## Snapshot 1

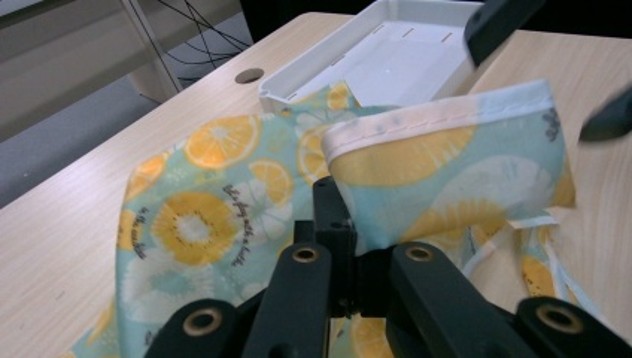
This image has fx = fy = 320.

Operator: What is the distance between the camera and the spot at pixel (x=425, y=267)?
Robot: The depth of the spot at pixel (x=425, y=267) is 0.068 m.
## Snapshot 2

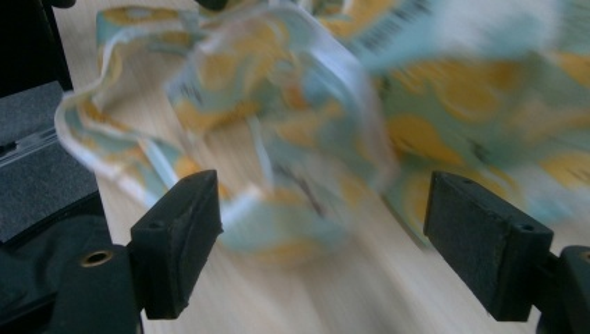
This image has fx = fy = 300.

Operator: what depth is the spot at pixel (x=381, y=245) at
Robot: From where the picture was taken, the spot at pixel (x=381, y=245) is about 0.144 m away.
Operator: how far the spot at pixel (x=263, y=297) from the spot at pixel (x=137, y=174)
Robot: The spot at pixel (x=263, y=297) and the spot at pixel (x=137, y=174) sit about 0.102 m from each other.
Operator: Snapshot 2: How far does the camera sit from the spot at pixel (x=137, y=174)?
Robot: The spot at pixel (x=137, y=174) sits 0.175 m from the camera.
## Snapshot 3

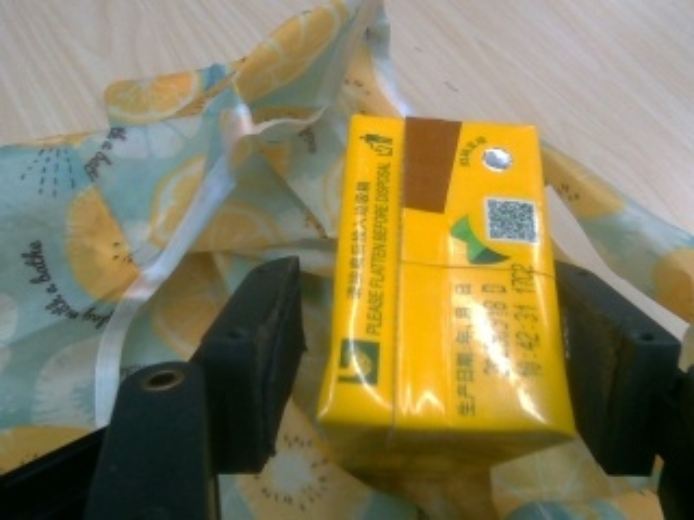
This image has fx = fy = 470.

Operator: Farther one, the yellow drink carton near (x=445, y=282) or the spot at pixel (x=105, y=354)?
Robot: From the camera's viewpoint, the farther of the yellow drink carton near (x=445, y=282) and the spot at pixel (x=105, y=354) is the spot at pixel (x=105, y=354).
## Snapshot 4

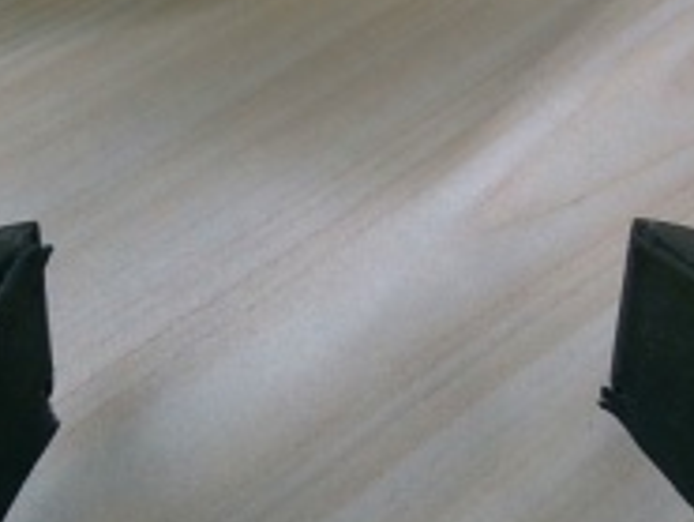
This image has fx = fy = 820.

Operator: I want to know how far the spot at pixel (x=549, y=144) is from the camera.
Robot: Measured from the camera, the spot at pixel (x=549, y=144) is 0.148 m away.
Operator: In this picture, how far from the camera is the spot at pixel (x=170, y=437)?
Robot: The camera sees the spot at pixel (x=170, y=437) at a depth of 0.122 m.
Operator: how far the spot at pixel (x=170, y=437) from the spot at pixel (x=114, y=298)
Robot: distance from the spot at pixel (x=170, y=437) to the spot at pixel (x=114, y=298) is roughly 0.024 m
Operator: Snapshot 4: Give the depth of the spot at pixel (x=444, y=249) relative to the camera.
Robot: The camera sees the spot at pixel (x=444, y=249) at a depth of 0.138 m.
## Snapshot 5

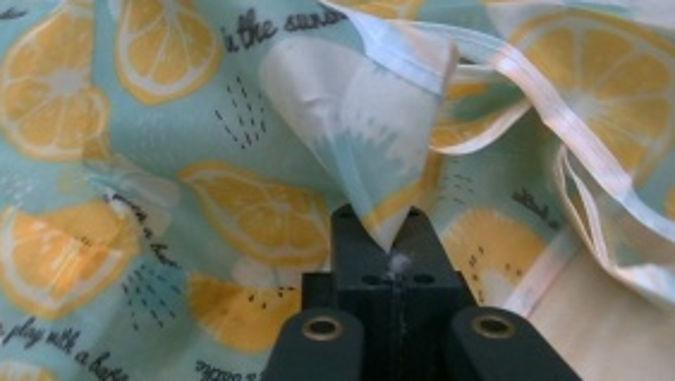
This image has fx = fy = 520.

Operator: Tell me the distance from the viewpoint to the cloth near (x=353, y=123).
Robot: Looking through the camera, the cloth near (x=353, y=123) is about 0.095 m away.
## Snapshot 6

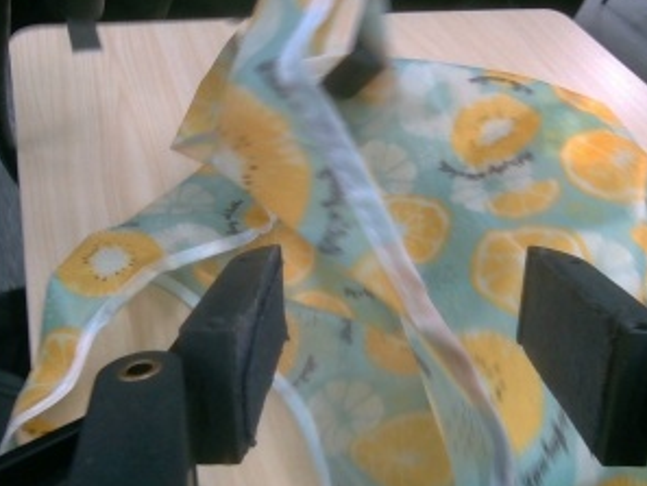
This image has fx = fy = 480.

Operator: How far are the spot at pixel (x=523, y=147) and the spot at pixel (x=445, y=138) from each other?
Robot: The direct distance between the spot at pixel (x=523, y=147) and the spot at pixel (x=445, y=138) works out to 0.041 m.
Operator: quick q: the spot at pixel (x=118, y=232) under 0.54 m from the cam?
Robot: yep
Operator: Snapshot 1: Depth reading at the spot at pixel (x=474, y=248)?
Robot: Looking through the camera, the spot at pixel (x=474, y=248) is about 0.255 m away.
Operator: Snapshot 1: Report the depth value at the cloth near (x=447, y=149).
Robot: The distance from the camera to the cloth near (x=447, y=149) is 0.082 m.
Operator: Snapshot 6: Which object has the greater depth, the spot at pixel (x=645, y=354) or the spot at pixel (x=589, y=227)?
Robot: Given the spot at pixel (x=645, y=354) and the spot at pixel (x=589, y=227), the farther one from the lens is the spot at pixel (x=589, y=227).
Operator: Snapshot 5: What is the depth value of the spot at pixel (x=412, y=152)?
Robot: From the lens, the spot at pixel (x=412, y=152) is about 0.097 m away.
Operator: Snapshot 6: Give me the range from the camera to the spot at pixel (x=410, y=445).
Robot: From where the picture was taken, the spot at pixel (x=410, y=445) is about 0.213 m away.
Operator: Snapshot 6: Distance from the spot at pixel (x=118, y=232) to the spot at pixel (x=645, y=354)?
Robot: The estimated distance from the spot at pixel (x=118, y=232) to the spot at pixel (x=645, y=354) is 0.249 m.
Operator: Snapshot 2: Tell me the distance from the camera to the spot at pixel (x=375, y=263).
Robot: The z-distance from the camera to the spot at pixel (x=375, y=263) is 0.140 m.
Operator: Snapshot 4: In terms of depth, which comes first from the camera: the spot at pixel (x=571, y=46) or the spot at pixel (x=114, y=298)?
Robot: Of the spot at pixel (x=571, y=46) and the spot at pixel (x=114, y=298), the shallower in depth is the spot at pixel (x=114, y=298).
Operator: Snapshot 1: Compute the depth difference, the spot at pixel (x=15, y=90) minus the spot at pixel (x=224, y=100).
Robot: The difference in camera distance, the spot at pixel (x=15, y=90) minus the spot at pixel (x=224, y=100), is 0.745 m.
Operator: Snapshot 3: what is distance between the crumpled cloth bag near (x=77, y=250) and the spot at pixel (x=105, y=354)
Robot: The 3D distance between the crumpled cloth bag near (x=77, y=250) and the spot at pixel (x=105, y=354) comes to 0.037 m.
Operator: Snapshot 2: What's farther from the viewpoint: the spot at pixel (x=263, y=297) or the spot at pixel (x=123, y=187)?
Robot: Measured from the camera, the farther of the spot at pixel (x=263, y=297) and the spot at pixel (x=123, y=187) is the spot at pixel (x=123, y=187).
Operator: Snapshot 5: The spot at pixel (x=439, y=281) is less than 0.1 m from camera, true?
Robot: yep
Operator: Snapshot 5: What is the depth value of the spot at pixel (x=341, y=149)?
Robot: The camera's distance to the spot at pixel (x=341, y=149) comes out to 0.094 m.
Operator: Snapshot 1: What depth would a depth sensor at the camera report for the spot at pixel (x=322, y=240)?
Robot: The spot at pixel (x=322, y=240) has a depth from the camera of 0.081 m.
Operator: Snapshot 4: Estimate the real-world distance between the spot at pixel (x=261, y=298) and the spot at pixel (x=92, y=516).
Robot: A string stretched from the spot at pixel (x=261, y=298) to the spot at pixel (x=92, y=516) would measure 0.041 m.
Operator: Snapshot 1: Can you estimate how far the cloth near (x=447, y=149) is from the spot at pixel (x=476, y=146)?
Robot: The vector from the spot at pixel (x=476, y=146) to the cloth near (x=447, y=149) has a length of 0.007 m.
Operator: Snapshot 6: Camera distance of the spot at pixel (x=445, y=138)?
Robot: Seen from the camera, the spot at pixel (x=445, y=138) lies at a depth of 0.251 m.
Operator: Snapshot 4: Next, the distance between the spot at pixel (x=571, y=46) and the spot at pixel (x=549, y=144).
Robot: The straight-line distance between the spot at pixel (x=571, y=46) and the spot at pixel (x=549, y=144) is 0.023 m.
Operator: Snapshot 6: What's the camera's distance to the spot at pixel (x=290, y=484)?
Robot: Along the camera's viewing axis, the spot at pixel (x=290, y=484) is 0.223 m out.
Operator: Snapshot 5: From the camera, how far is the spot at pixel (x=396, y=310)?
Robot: The spot at pixel (x=396, y=310) lies at roughly 0.080 m from the camera.
